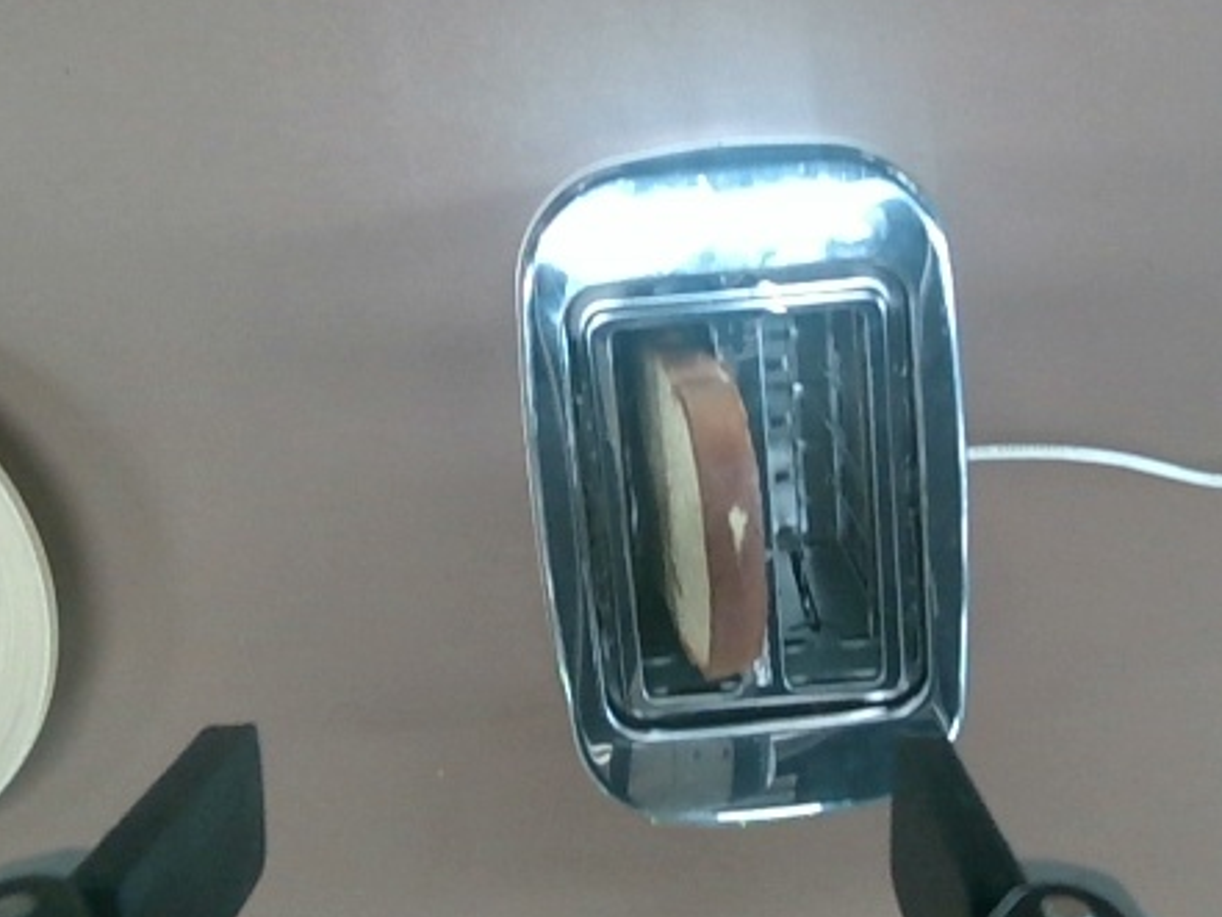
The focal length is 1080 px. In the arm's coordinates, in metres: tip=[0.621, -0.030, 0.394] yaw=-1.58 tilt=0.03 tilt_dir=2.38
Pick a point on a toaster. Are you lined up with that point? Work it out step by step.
Toaster: at (746, 527)
Spot straight below the gripper: (639, 446)
Error right in the picture ~ 0.034 m
Error up in the picture ~ -0.013 m
Picture right, in the arm's axes = (cos(yaw), sin(yaw)) = (cos(-1.58), sin(-1.58)) = (-0.009, -1.000)
Picture up, in the arm's axes = (-sin(yaw), cos(yaw)) = (1.000, -0.009)
Move = error right * picture right + error up * picture up = 0.034 * (-0.009, -1.000) + (-0.013) * (1.000, -0.009) = (-0.013, -0.034) m
Target = tip + move = (0.621, -0.030) + (-0.013, -0.034) = (0.608, -0.064) m
Length of the move = sqrt((-0.013)**2 + (-0.034)**2) = 0.036 m
Lined up (within 0.02 m)? 0.036 >= 0.02, so no
